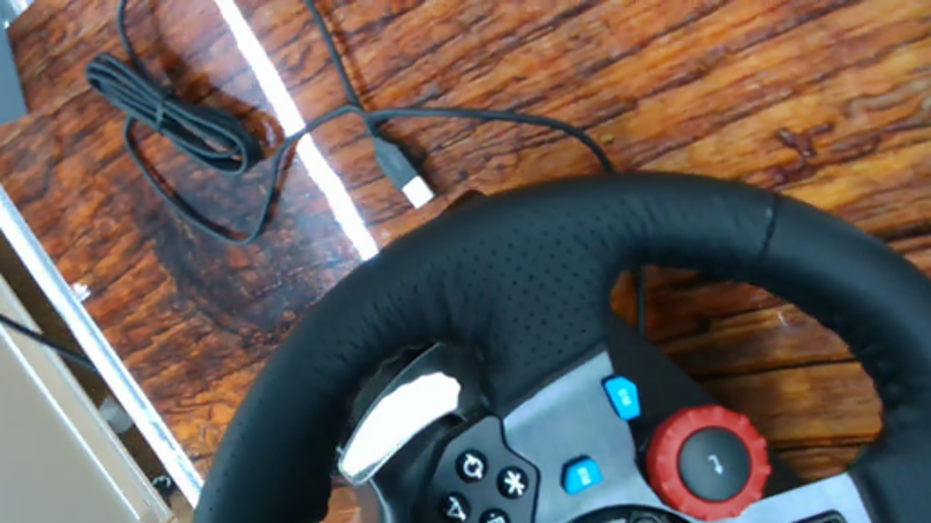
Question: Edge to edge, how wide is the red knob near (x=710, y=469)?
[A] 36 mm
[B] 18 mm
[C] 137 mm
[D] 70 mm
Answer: A

